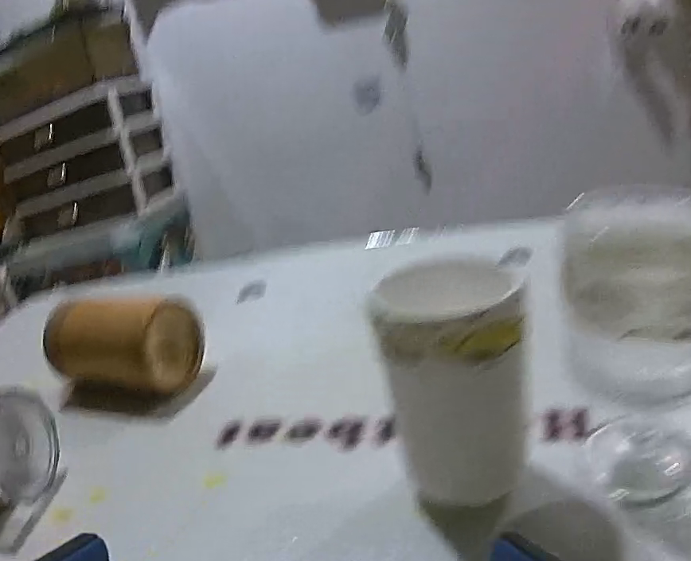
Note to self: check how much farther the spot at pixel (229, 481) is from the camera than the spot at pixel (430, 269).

0.052 meters

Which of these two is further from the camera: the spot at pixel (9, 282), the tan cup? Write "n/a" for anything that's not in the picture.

the spot at pixel (9, 282)

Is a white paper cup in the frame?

yes

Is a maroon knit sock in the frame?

no

